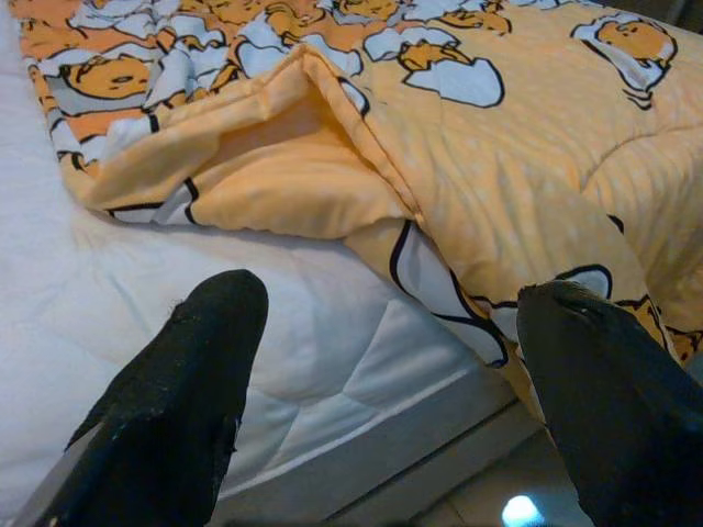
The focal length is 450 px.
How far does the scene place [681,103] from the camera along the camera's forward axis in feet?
1.705

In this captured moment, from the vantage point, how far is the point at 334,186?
32.7 cm

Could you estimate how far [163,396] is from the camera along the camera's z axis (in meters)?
0.061

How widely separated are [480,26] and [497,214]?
18.15 inches

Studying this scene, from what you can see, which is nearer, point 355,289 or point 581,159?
point 355,289

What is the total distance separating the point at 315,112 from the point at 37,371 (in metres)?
0.273

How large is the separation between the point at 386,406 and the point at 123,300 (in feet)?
0.743

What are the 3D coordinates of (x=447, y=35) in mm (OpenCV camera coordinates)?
(131, -326, 636)

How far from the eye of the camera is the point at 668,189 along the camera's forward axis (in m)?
0.450

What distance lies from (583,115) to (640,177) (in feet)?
0.317

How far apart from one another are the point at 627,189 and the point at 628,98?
6.18 inches

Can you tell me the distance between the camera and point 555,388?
85mm

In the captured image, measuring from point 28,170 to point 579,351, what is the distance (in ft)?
1.680

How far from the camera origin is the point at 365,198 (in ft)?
1.055

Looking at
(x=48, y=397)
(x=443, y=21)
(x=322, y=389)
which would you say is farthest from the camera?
(x=443, y=21)

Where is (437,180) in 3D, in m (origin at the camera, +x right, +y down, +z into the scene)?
(0.059, -0.061, 0.324)

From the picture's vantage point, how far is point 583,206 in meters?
0.396

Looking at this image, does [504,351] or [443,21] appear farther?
[443,21]

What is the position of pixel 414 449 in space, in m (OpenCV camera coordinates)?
(0.066, 0.205, 0.506)

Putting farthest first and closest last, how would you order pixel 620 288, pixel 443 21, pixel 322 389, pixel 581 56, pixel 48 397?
1. pixel 443 21
2. pixel 581 56
3. pixel 620 288
4. pixel 322 389
5. pixel 48 397

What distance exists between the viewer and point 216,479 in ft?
0.248

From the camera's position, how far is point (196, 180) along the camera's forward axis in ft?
1.165

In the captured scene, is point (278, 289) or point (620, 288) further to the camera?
point (620, 288)
